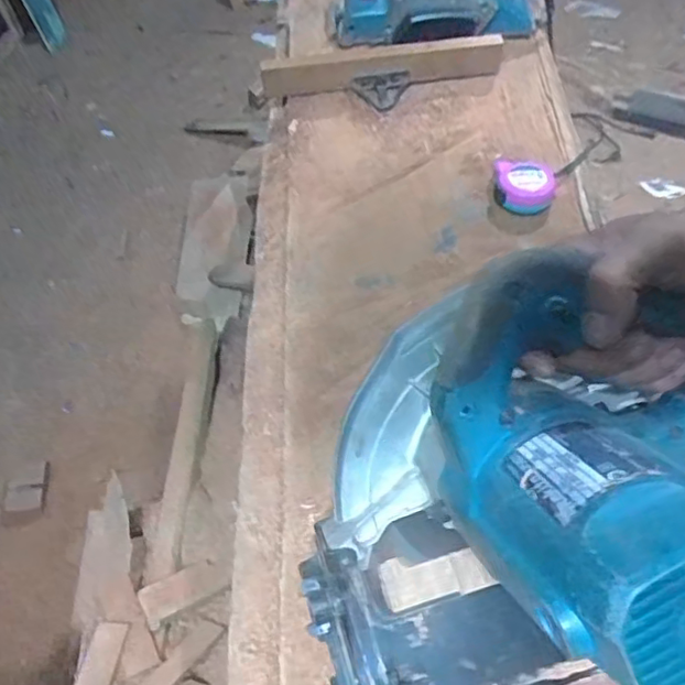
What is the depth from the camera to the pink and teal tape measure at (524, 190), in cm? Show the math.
Opposite edges: (494, 186), (556, 186)
Actual span across the line of sight ≈ 7.3 cm
Span in pixels = 556 - 494 = 62 px
Focal length ≈ 660 px
Depth = focal length × actual span / span in pixels = 660 × 7.3 / 62 = 77.7 cm
